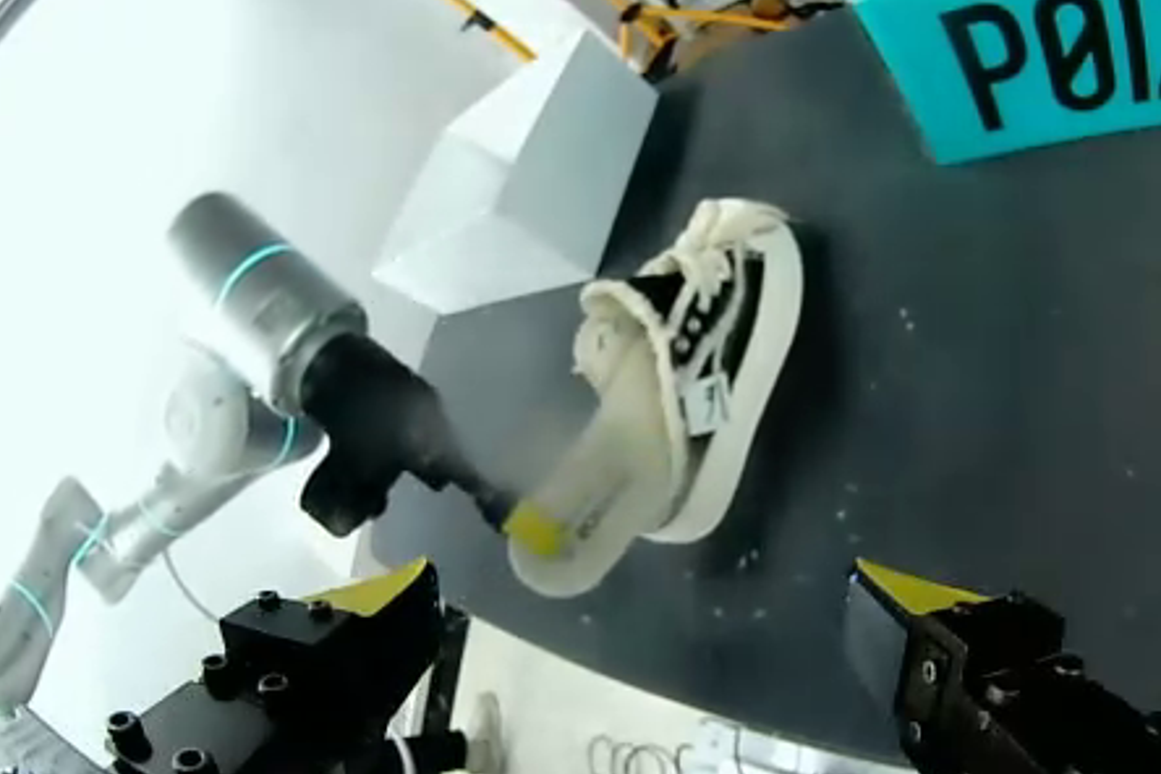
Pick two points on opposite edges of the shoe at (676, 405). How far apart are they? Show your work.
Real span ≈ 12.0 cm
Edge pixels: (587, 380), (758, 429)
Span in pixels = √((758 - 587)² + (429 - 380)²) = 178 px
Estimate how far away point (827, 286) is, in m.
0.38
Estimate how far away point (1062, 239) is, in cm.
26.4
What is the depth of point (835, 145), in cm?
42.5
